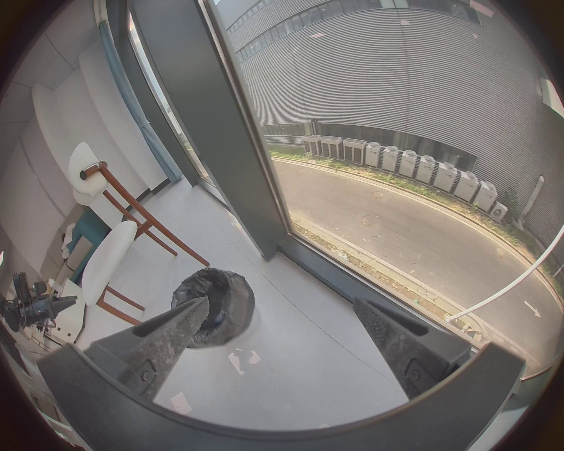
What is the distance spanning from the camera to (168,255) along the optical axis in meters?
0.927

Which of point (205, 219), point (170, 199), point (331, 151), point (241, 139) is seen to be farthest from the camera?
point (170, 199)

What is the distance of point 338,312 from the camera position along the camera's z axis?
470 millimetres

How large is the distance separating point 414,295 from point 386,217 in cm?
27.6

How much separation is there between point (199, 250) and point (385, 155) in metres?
0.988

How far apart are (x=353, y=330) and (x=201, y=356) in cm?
59.9

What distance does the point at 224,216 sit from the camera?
3.381ft

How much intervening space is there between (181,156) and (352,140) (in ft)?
5.676

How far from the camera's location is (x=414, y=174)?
7.33 inches

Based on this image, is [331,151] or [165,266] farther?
[165,266]

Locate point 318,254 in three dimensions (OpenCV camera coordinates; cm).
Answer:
(14.6, 11.3, 58.9)

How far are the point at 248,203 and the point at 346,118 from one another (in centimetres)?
35.3

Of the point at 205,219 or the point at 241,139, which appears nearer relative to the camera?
the point at 241,139

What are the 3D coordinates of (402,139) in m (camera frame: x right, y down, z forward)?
(0.177, -0.127, 0.167)

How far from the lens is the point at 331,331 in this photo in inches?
17.18

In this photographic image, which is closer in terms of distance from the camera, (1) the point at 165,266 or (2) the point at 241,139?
(2) the point at 241,139

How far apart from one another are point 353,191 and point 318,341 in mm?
477

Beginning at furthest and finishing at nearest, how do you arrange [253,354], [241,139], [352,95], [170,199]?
[170,199], [253,354], [241,139], [352,95]

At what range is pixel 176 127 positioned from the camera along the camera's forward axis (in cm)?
113.1

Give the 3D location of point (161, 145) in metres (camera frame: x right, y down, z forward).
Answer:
(-1.653, -1.106, 1.616)

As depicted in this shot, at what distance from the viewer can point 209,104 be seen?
26.7 cm

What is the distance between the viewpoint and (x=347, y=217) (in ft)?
1.205

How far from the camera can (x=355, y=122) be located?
204mm
